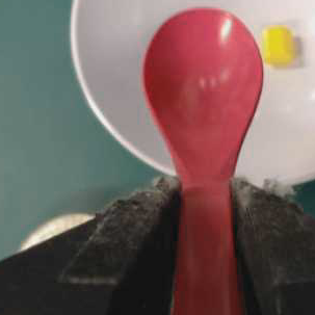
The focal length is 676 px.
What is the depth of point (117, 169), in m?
0.34
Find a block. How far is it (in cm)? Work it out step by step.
Location: (280, 44)
Opposite edges: (279, 25), (279, 66)
Apparent span = 66 − 25 = 41 px
True span ≈ 2.0 cm
Depth = focal length × true span / apparent span = 676 × 2.0 / 41 = 33.0 cm
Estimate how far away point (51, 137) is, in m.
0.35
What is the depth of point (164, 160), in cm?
27.1
